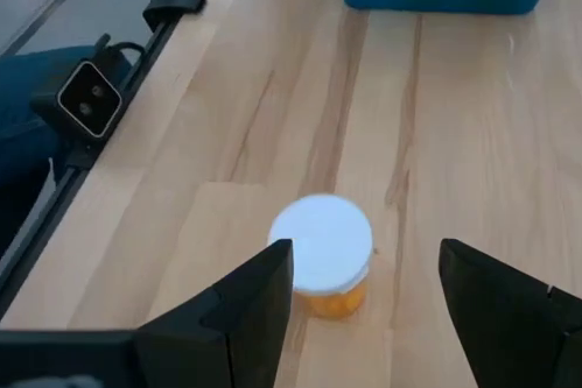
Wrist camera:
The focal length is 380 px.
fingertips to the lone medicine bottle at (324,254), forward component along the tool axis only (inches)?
1.6 inches
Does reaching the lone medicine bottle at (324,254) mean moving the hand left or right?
left
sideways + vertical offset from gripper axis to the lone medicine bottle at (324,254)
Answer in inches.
0.5 inches left, 1.0 inches down
